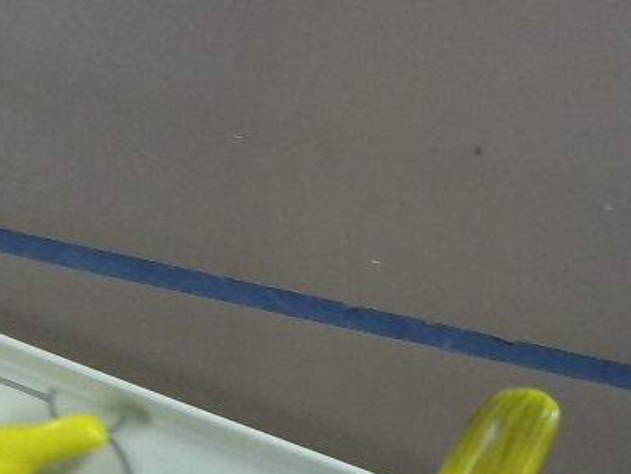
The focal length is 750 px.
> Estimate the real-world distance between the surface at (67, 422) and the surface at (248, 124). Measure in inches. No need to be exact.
Approx. 6 in
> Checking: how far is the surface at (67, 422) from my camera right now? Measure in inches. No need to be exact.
Approx. 11 in
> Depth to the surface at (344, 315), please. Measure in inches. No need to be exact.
Approx. 12 in
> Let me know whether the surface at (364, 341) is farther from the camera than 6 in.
Yes
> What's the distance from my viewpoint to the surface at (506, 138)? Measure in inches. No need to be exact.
Approx. 13 in
